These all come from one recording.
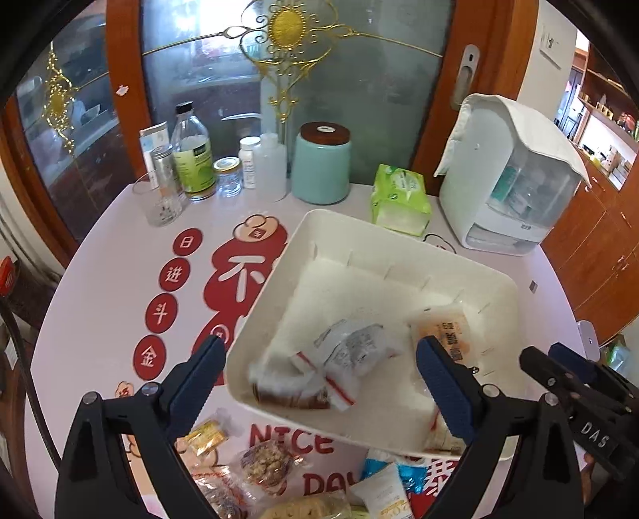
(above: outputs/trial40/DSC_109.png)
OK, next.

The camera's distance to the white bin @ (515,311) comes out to 24.9 centimetres.
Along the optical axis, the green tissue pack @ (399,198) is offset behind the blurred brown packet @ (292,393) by 15.6 centimetres.
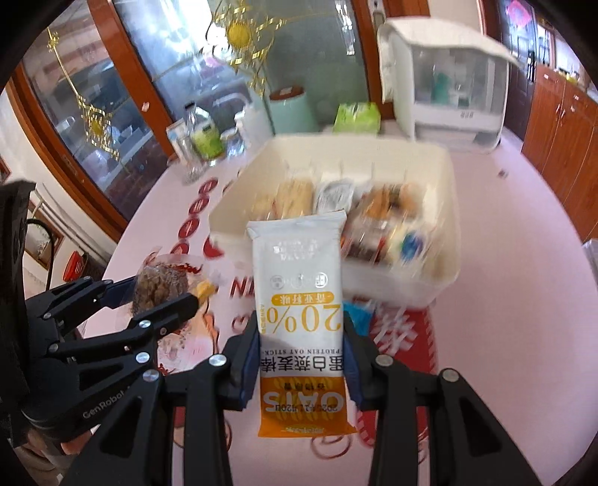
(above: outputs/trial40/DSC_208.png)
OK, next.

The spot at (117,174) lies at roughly 106.3 centimetres from the camera.
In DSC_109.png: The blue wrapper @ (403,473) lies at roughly 18.3 centimetres from the camera.
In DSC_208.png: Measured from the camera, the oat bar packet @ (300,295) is 10.0 centimetres away.
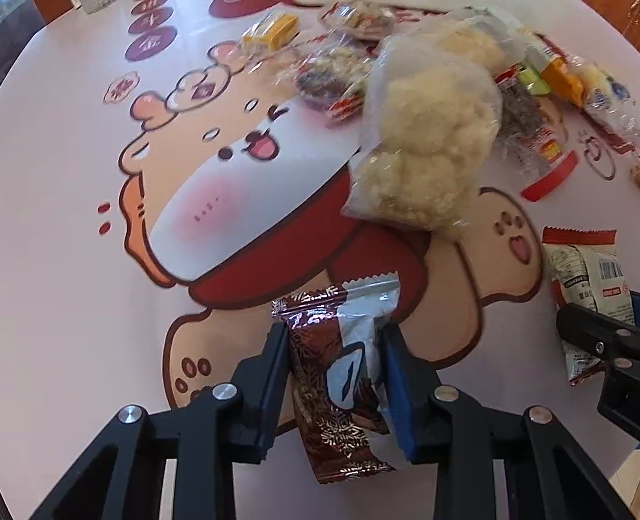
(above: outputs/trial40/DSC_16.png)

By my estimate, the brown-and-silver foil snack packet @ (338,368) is 10.3 centimetres from the camera.
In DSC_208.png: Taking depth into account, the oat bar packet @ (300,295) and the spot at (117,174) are 162.3 centimetres apart.
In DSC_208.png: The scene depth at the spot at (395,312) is 25.7 centimetres.
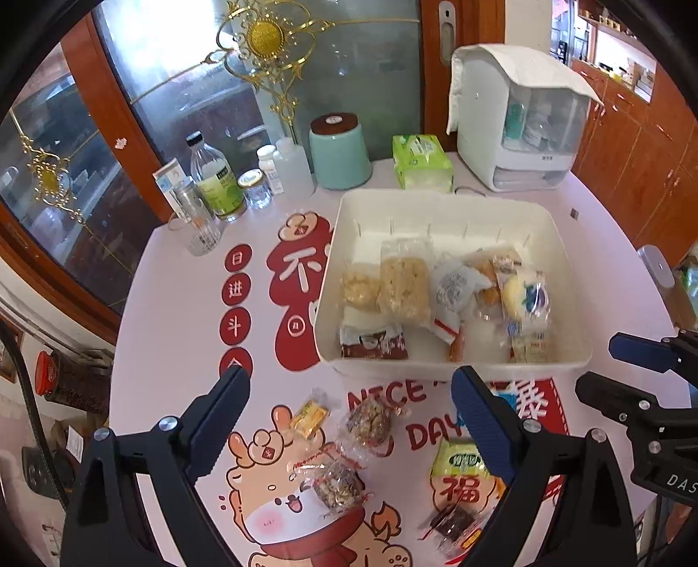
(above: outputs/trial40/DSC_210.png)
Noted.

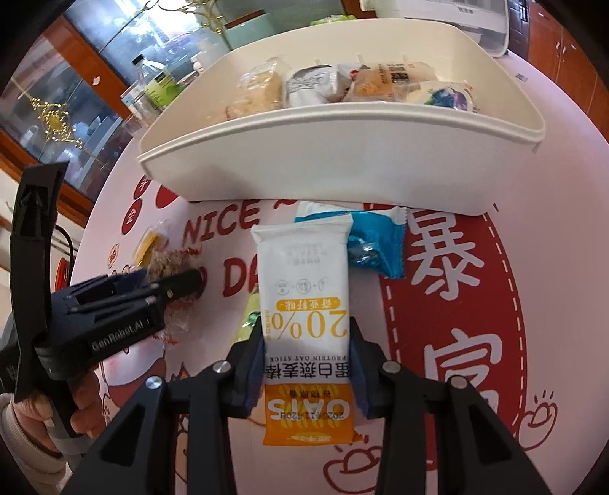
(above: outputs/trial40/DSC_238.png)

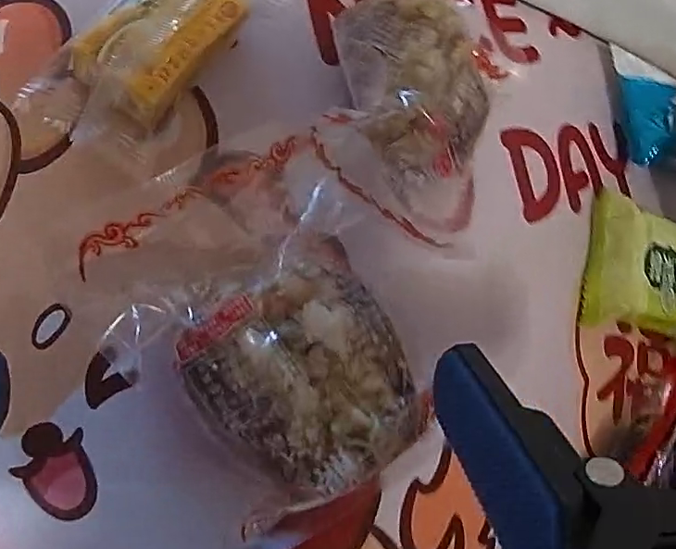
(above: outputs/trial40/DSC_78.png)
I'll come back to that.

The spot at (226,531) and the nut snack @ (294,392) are 5.1 centimetres apart.
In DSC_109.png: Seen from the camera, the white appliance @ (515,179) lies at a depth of 32.0 centimetres.
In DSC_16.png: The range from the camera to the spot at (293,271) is 14.6 centimetres.
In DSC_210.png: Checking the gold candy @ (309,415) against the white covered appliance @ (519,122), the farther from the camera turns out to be the white covered appliance.
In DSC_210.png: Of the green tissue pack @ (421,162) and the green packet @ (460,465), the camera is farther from the green tissue pack.
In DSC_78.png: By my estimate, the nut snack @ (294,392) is 11.2 centimetres from the camera.
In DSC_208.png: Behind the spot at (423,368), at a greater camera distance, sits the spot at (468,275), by 4.1 centimetres.
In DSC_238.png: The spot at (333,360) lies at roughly 9.5 centimetres from the camera.
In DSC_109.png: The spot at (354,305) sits 33.1 centimetres from the camera.
